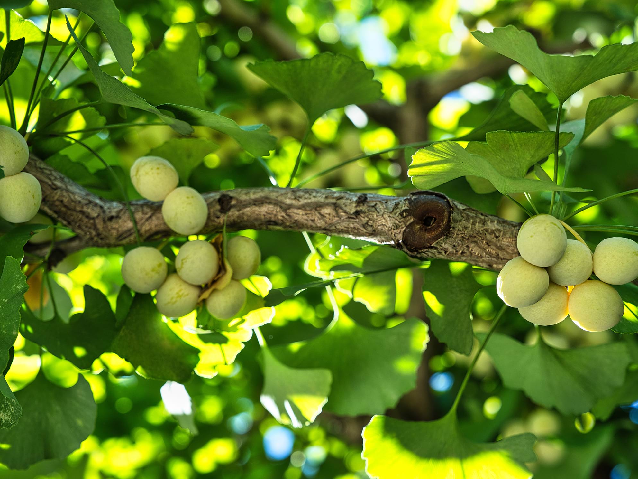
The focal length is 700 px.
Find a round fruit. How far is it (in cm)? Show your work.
Pixel: (541, 240)
Endpoints: (540, 266), (544, 214)
Apparent size = √((544 − 540)² + (266 − 214)²) = 52 px
Physical size ≈ 2.2 cm
Depth = focal length × physical size ÷ apparent size = 700 × 2.2 ÷ 52 = 29.6 cm
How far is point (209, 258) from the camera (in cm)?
35.9
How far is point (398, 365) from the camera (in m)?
0.434
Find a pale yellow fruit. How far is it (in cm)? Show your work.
Pixel: (595, 305)
Endpoints: (568, 298), (623, 314)
Apparent size = √((623 − 568)² + (314 − 298)²) = 57 px
Physical size ≈ 2.5 cm
Depth = focal length × physical size ÷ apparent size = 700 × 2.5 ÷ 57 = 30.7 cm
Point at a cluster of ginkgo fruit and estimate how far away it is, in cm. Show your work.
Pixel: (190, 256)
Endpoints: (139, 159), (224, 318)
Apparent size = √((224 − 139)² + (318 − 159)²) = 180 px
Physical size ≈ 9.4 cm
Depth = focal length × physical size ÷ apparent size = 700 × 9.4 ÷ 180 = 36.6 cm
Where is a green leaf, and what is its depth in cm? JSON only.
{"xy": [570, 66], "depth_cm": 31.2}
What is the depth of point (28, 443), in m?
0.383
